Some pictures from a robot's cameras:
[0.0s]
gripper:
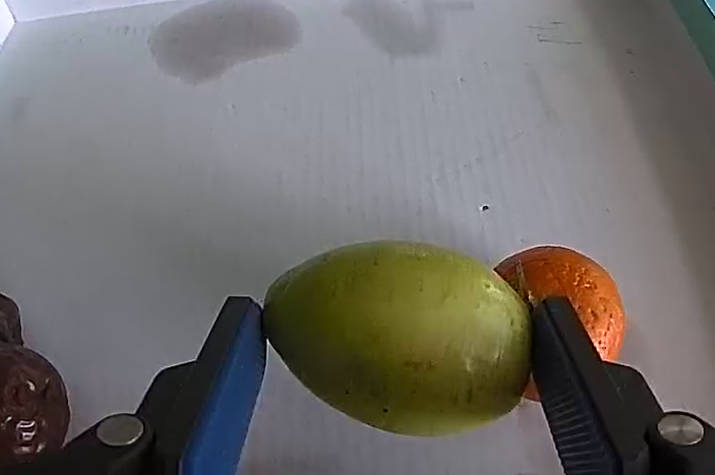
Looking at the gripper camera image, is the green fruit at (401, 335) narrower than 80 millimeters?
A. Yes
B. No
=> A.
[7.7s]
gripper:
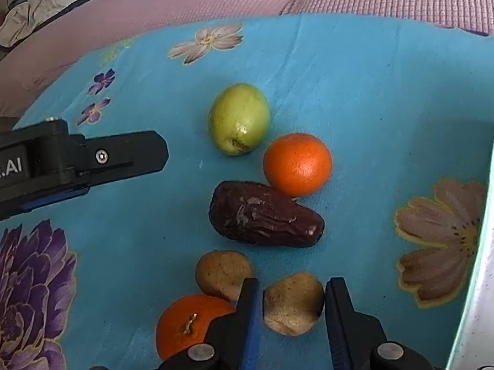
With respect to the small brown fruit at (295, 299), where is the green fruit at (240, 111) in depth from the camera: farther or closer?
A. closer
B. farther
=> B.
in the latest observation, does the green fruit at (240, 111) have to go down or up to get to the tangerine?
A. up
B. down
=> B.
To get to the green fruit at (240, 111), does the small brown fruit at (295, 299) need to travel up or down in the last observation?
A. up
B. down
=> A.
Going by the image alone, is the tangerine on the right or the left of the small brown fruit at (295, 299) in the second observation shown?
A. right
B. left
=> B.
